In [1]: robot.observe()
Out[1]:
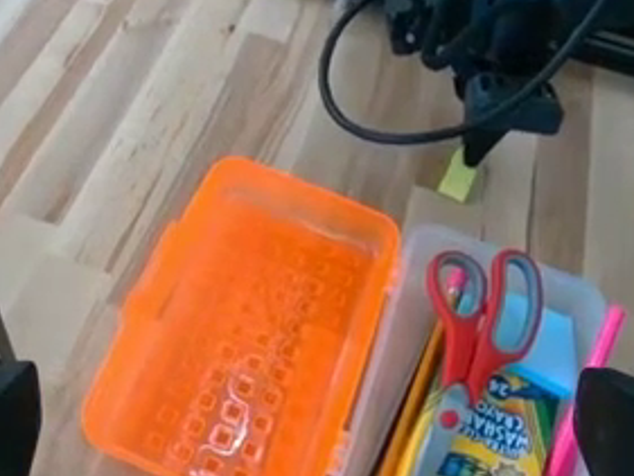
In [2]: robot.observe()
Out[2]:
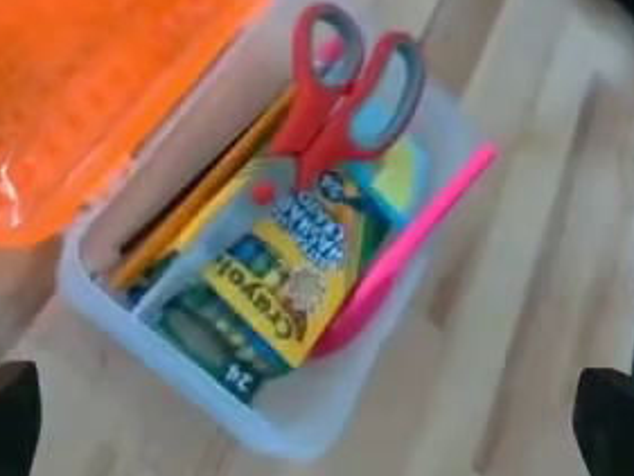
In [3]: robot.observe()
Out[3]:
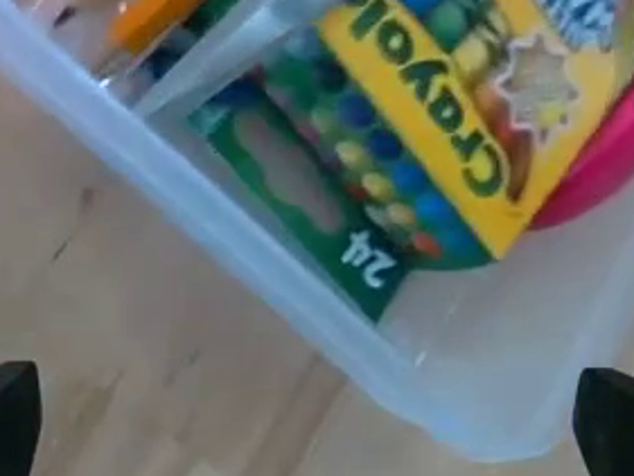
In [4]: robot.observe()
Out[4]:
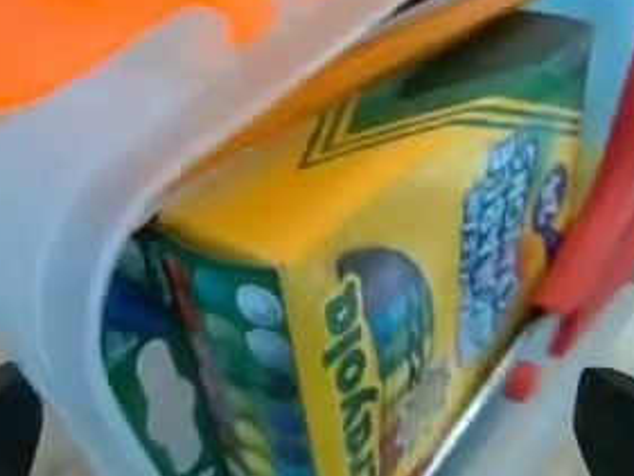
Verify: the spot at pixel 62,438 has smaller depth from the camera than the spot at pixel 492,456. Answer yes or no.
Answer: Yes.
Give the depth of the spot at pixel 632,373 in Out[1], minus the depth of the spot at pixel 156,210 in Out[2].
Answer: 18.0 cm.
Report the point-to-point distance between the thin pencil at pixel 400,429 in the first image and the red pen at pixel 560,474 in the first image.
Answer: 9.1 cm.
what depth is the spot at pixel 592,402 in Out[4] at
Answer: 10.6 cm.
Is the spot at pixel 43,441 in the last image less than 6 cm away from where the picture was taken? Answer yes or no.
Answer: No.
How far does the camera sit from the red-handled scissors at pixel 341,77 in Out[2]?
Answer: 35.0 cm.
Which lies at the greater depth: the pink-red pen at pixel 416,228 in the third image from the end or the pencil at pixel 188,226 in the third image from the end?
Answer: The pink-red pen.
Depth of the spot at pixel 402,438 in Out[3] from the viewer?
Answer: 16.6 cm.
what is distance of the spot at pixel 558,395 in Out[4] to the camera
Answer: 24.3 cm.
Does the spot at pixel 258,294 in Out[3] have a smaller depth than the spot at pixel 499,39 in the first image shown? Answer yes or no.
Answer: Yes.
